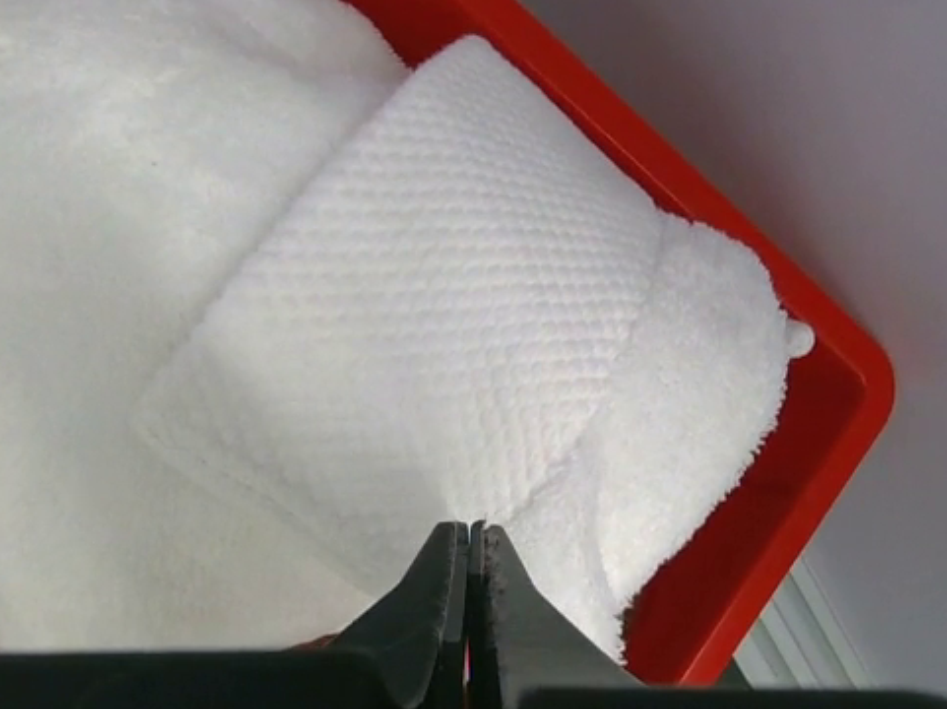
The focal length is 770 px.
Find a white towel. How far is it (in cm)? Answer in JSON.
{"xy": [471, 329], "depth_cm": 16.1}
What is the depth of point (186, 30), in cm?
16.1
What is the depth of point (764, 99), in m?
0.25
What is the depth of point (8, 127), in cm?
15.5
